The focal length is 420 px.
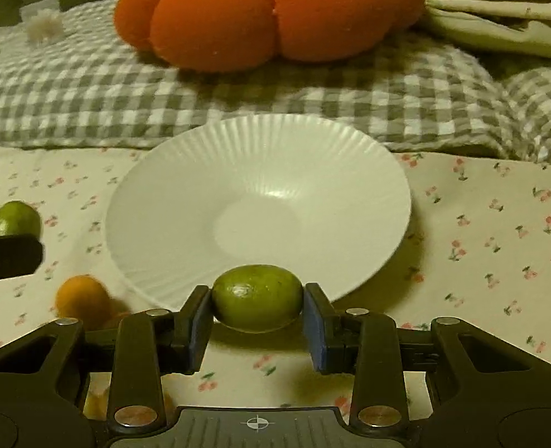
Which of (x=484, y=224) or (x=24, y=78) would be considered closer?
(x=484, y=224)

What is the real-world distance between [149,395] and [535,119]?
1.435 ft

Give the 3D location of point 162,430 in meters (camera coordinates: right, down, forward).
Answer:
(-0.017, 0.032, 0.057)

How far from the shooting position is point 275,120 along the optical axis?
35.5cm

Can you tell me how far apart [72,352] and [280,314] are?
0.235 ft

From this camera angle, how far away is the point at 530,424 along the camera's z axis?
0.168 ft

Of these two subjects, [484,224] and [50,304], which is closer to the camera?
[50,304]

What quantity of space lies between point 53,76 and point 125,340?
477 millimetres

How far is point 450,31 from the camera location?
1.478ft

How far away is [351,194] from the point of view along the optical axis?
11.73 inches

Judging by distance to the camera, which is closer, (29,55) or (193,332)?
(193,332)

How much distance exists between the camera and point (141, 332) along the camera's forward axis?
0.086 metres

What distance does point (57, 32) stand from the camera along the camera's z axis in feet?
1.900

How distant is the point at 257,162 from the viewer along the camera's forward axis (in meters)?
0.344

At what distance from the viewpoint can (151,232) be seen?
284mm

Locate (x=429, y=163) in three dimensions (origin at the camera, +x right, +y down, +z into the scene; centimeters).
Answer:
(12.6, -4.8, 32.1)

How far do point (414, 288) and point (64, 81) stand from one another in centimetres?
43.8
